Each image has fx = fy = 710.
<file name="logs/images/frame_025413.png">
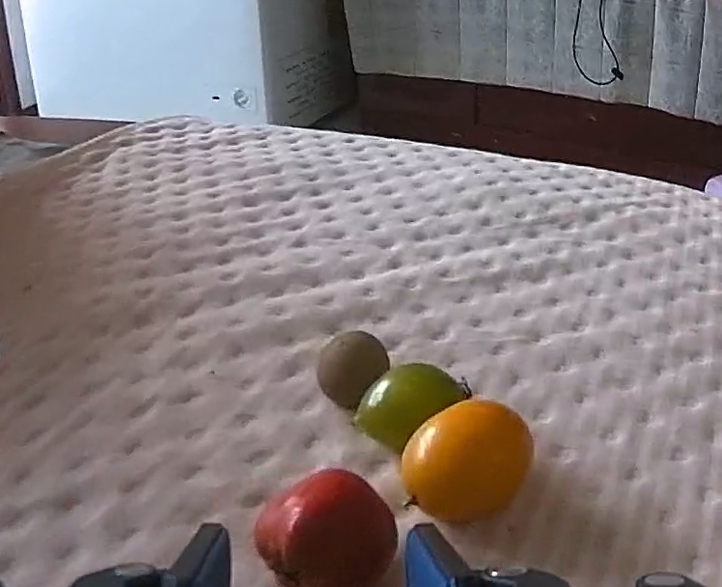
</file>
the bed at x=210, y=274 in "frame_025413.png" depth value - 322mm
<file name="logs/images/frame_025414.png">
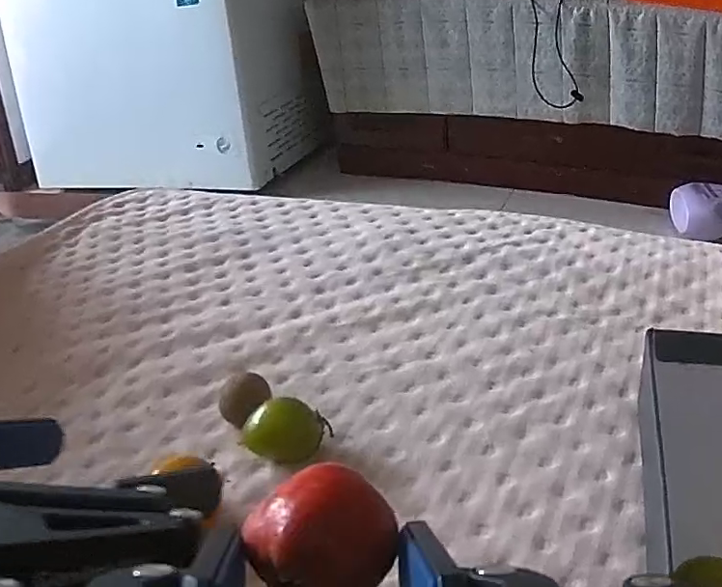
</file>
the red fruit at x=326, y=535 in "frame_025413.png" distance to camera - 165mm
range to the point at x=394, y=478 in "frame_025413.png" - 215mm
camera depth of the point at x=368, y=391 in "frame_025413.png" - 227mm
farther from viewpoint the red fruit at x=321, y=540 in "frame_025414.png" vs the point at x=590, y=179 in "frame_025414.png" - the point at x=590, y=179 in "frame_025414.png"
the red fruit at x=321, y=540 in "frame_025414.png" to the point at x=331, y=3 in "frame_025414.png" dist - 1827mm
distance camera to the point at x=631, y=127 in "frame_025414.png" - 1601mm
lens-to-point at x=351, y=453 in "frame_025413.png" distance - 224mm
